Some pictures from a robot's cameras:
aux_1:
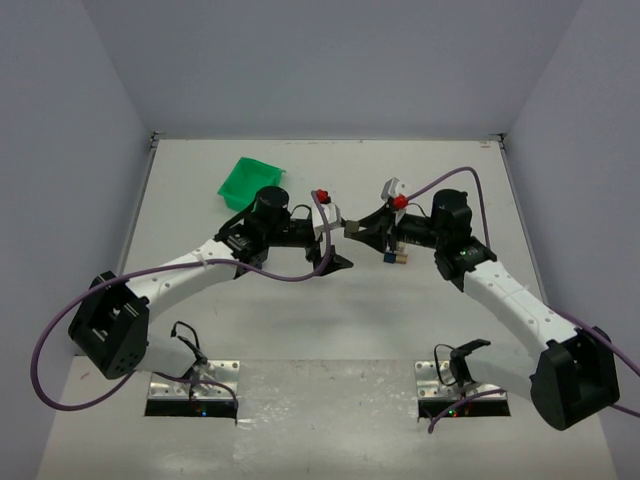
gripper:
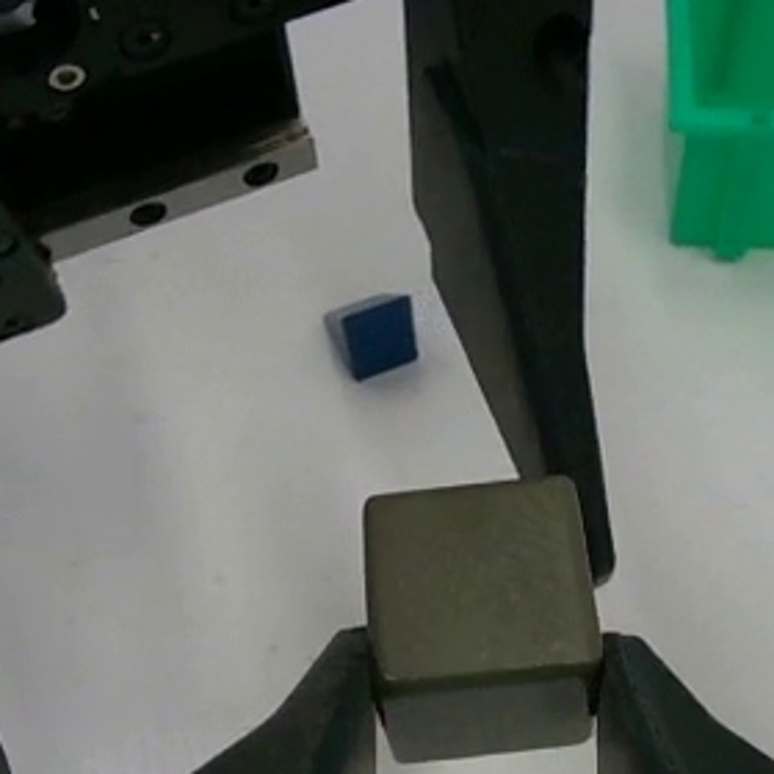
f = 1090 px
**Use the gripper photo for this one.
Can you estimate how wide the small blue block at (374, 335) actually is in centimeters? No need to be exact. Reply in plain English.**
The small blue block at (374, 335): about 3 cm.

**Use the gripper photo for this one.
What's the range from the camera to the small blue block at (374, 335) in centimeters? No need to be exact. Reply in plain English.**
44 cm or so.

